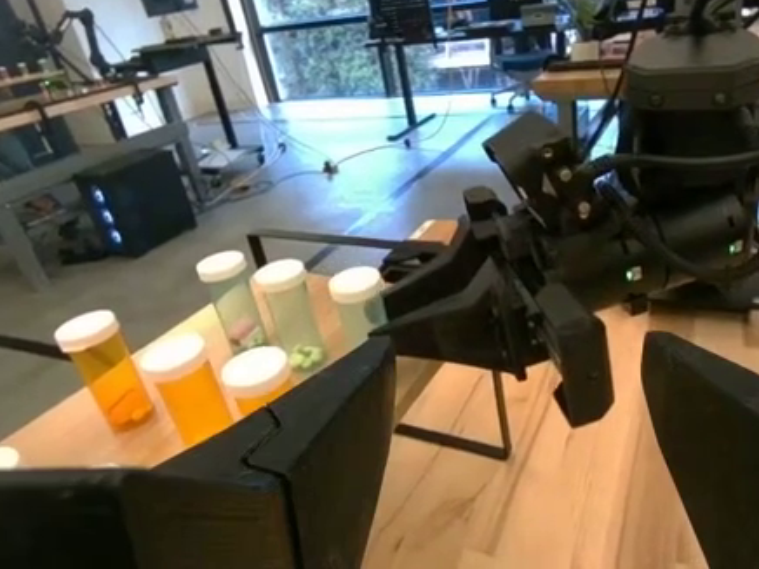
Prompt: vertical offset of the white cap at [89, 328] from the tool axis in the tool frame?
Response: 7.2 centimetres down

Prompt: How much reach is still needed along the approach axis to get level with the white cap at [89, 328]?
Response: 15.6 centimetres

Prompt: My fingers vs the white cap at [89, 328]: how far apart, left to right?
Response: 20.0 centimetres left

